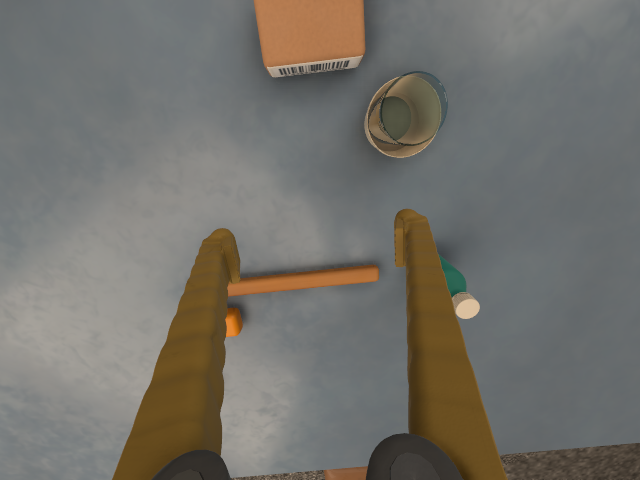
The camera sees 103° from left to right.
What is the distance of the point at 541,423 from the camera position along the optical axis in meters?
0.619

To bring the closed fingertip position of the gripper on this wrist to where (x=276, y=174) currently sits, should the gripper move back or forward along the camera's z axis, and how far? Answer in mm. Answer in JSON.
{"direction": "forward", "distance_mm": 179}

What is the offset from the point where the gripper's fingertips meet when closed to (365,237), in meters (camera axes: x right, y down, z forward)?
(0.085, -0.004, 0.218)

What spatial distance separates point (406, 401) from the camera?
1.929 ft

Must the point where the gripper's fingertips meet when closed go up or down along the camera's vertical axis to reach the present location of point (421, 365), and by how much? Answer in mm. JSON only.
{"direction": "down", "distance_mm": 38}

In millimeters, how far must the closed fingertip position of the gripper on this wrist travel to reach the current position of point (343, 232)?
219

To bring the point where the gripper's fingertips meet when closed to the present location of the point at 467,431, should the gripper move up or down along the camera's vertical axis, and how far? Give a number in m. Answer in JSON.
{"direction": "down", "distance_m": 0.044}

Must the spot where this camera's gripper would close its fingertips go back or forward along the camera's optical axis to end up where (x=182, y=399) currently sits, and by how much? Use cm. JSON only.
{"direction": "back", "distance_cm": 16.0}

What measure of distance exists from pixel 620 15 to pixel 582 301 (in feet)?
1.545

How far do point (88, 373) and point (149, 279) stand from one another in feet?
0.950

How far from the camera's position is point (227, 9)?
0.340 m

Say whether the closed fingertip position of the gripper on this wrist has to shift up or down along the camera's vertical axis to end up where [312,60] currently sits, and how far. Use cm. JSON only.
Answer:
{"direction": "up", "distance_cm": 22.4}

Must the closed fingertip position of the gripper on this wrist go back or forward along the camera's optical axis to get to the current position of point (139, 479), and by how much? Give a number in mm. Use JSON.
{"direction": "back", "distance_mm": 178}

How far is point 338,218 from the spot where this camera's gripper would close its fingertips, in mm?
212

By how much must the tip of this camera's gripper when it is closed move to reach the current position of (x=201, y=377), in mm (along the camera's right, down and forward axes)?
(-34, 46, -151)

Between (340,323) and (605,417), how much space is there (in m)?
0.711

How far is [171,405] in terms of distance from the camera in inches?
2.83

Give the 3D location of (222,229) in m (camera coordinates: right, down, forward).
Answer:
(-0.084, -0.009, 0.217)

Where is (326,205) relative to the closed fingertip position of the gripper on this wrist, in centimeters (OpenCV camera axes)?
(1.5, -5.8, 19.8)

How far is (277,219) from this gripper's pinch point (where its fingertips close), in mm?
219
